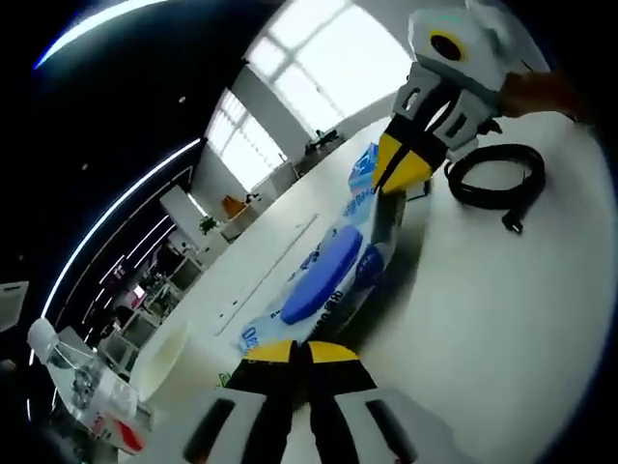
<question>The spot at (269, 148) vs the spot at (266, 292): is the first one farther from the camera? Reply YES or NO.</question>
<answer>YES</answer>
<question>The spot at (396, 193) to the spot at (212, 171), how far? (Unit: centimetres)</question>
<answer>558 centimetres</answer>
<question>Camera-wise, the spot at (212, 171) or the spot at (396, 193), which is closer?</question>
<answer>The spot at (396, 193)</answer>
<question>How far into the scene is the spot at (136, 250), counting from the camera? (Unit: centimetres)</question>
<answer>422 centimetres</answer>
<question>Report the depth value at the spot at (143, 242). (Unit: centimetres)</question>
<answer>437 centimetres</answer>
<question>How far is the spot at (367, 324) from me, looking through this camera? (Unit: centimetres)</question>
<answer>14 centimetres</answer>
